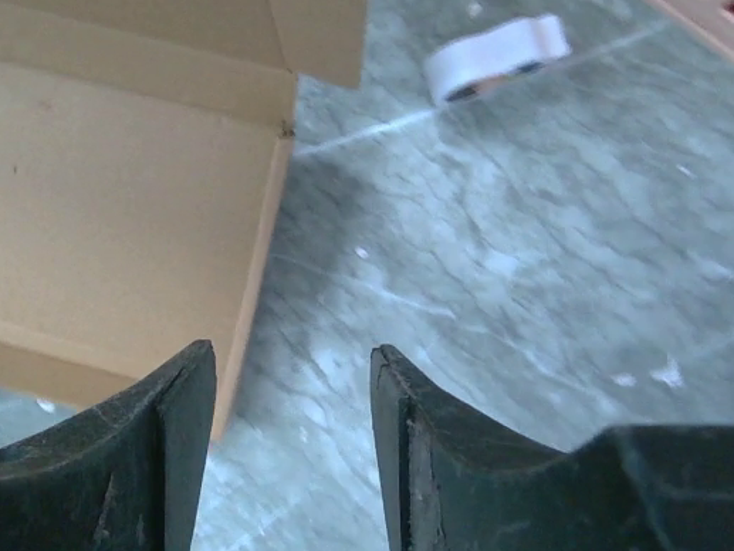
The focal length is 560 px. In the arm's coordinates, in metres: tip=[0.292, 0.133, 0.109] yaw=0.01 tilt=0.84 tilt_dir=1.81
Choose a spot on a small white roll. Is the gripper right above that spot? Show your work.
Small white roll: pixel (520, 44)
Going straight down, the gripper lands at: (361, 308)
Error right in the picture ≈ 0.060 m
Error up in the picture ≈ 0.099 m
Picture right, in the arm's axes = (cos(yaw), sin(yaw)) = (cos(0.01), sin(0.01)) = (1.000, 0.010)
Picture up, in the arm's axes = (-sin(yaw), cos(yaw)) = (-0.010, 1.000)
Move = error right × picture right + error up × picture up = 0.060 × (1.000, 0.010) + 0.099 × (-0.010, 1.000) = (0.059, 0.100) m
Target = tip + move = (0.292, 0.133) + (0.059, 0.100) = (0.351, 0.233) m
Distance to move = √(0.059² + 0.100²) = 0.116 m
Lined up (within 0.02 m)? 0.116 ≥ 0.02, so no
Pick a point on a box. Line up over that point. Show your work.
Box: pixel (71, 115)
Going straight down, the gripper lands at: (361, 308)
Error right in the picture ≈ -0.117 m
Error up in the picture ≈ 0.080 m
Picture right, in the arm's axes = (cos(yaw), sin(yaw)) = (cos(0.01), sin(0.01)) = (1.000, 0.010)
Picture up, in the arm's axes = (-sin(yaw), cos(yaw)) = (-0.010, 1.000)
Move = error right × picture right + error up × picture up = -0.117 × (1.000, 0.010) + 0.080 × (-0.010, 1.000) = (-0.118, 0.079) m
Target = tip + move = (0.292, 0.133) + (-0.118, 0.079) = (0.174, 0.212) m
Distance to move = √((-0.118)² + 0.079²) = 0.142 m
Lined up before the move (within 0.02 m)? 0.142 ≥ 0.02, so no
